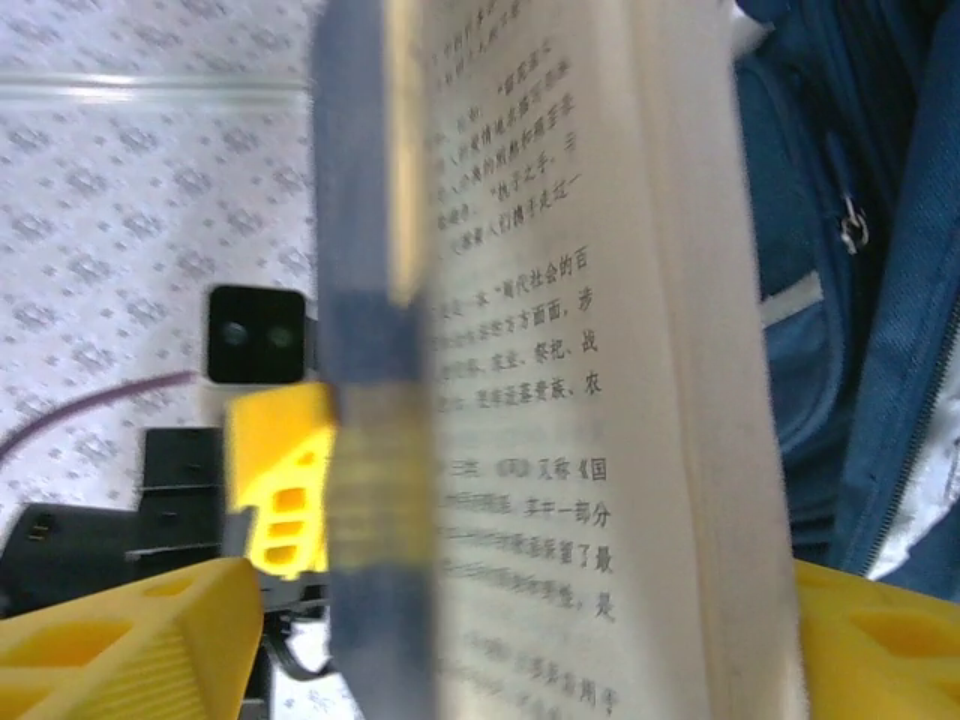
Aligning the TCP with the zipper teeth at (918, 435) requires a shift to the right.
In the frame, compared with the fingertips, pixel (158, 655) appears lower.
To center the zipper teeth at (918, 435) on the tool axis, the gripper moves 0.129 meters right and 0.022 meters down.
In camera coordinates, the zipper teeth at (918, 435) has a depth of 0.172 meters.
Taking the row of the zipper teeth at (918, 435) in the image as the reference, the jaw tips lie below it.
